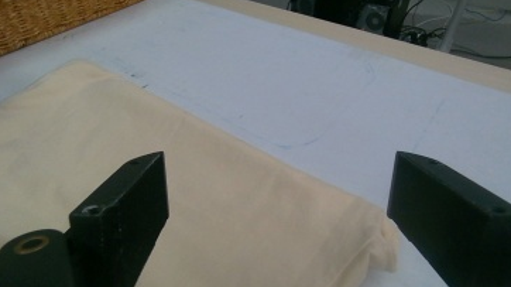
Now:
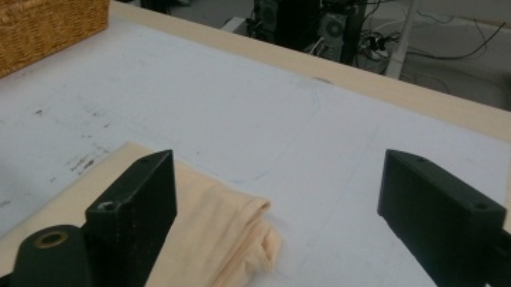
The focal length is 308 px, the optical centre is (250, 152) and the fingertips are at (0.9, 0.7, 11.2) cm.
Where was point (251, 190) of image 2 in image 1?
[300, 158]
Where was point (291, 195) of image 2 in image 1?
[345, 164]
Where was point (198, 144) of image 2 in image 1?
[241, 107]
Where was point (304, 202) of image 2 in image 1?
[360, 172]
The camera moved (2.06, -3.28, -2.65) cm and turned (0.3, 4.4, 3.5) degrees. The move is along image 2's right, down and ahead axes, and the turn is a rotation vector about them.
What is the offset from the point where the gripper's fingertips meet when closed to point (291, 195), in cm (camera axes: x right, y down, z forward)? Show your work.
Match in image 1: (345, 164)
Lens distortion: small
Without the rotation = (345, 164) rotated by (-0.3, -4.4, -3.5) degrees = (320, 160)
Disparity in y = 160 − 195 = -35 px
Pixels from centre = 160 − 152 = 8 px
Depth = (focal length × move down − pixels from centre × move ahead) / disparity = (308 × (-3.28) − 8 × (-2.65)) / (-35) = (-1010.24 − (-21.2)) / (-35) = -989.04 / (-35) = 28.3 cm
Right of the camera = (x − centre x) × depth / focal length = (291 − 250) × 28.3 / 308 = 3.8 cm
Down from the camera = (y − centre y) × depth / focal length = (195 − 152) × 28.3 / 308 = 4.0 cm
From the fingertips = (right, down, depth) − fingertips = (3.8, 4.0, 28.3) − (0.9, 0.7, 11.2) = (2.9, 3.3, 17.1) cm
If I closed now, would that point be between the fingertips? no
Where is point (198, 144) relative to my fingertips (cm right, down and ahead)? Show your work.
Match in image 1: (241, 107)
Lens distortion: small
Without the rotation = (241, 107) rotated by (-0.3, -4.4, -3.5) degrees = (215, 110)
Disparity in y = 110 − 144 = -34 px
Pixels from centre = 110 − 152 = -42 px
Depth = (focal length × move down − pixels from centre × move ahead) / disparity = (308 × (-3.28) − (-42) × (-2.65)) / (-34) = (-1010.24 − 111.3) / (-34) = -1121.54 / (-34) = 33.0 cm
Right of the camera = (x − centre x) × depth / focal length = (198 − 250) × 33.0 / 308 = -5.6 cm
Down from the camera = (y − centre y) × depth / focal length = (144 − 152) × 33.0 / 308 = -0.9 cm
From the fingertips = (right, down, depth) − fingertips = (-5.6, -0.9, 33.0) − (0.9, 0.7, 11.2) = (-6.5, -1.6, 21.8) cm
If I closed now, would that point be between the fingertips? no
